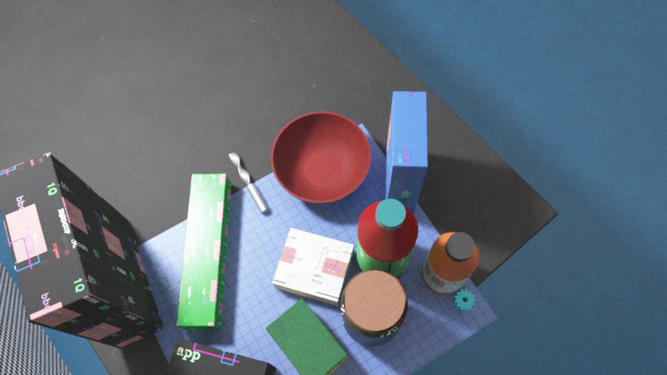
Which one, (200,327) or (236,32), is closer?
(200,327)

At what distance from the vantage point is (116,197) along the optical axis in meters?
0.805

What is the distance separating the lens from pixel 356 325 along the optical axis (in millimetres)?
620

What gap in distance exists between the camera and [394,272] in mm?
700

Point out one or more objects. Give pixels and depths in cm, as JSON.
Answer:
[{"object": "box", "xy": [74, 256], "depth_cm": 54.5}, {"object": "jar", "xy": [374, 307], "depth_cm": 62.5}]

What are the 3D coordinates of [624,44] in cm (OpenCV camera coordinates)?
(86.1, -42.4, 172.0)

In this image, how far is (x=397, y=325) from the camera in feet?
2.081

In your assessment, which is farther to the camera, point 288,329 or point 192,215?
point 192,215

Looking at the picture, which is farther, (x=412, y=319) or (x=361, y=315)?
(x=412, y=319)

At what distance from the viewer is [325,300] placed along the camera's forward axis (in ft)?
2.379

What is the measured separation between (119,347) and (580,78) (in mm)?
1466

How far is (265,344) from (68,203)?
0.963ft

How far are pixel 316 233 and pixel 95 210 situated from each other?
0.276m

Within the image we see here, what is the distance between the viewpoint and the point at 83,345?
145.1cm

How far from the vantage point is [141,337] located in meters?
0.728

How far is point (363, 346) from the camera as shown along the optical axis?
720 millimetres

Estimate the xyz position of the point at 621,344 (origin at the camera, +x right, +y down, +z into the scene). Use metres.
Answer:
(0.698, 0.382, 1.409)

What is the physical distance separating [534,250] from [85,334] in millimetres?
1178
